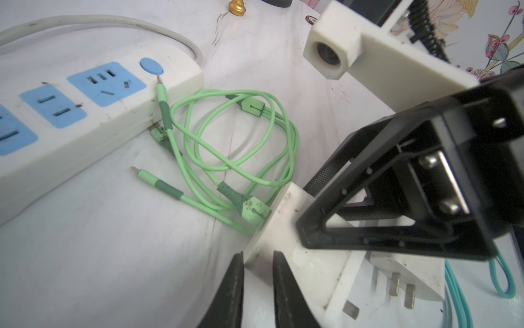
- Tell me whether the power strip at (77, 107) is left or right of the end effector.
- left
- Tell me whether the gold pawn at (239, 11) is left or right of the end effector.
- left
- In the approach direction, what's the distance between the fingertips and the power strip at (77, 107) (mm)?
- around 51 mm
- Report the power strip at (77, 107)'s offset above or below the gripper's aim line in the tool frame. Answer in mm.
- up by 64 mm
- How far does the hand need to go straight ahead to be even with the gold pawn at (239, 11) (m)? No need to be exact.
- around 0.31 m
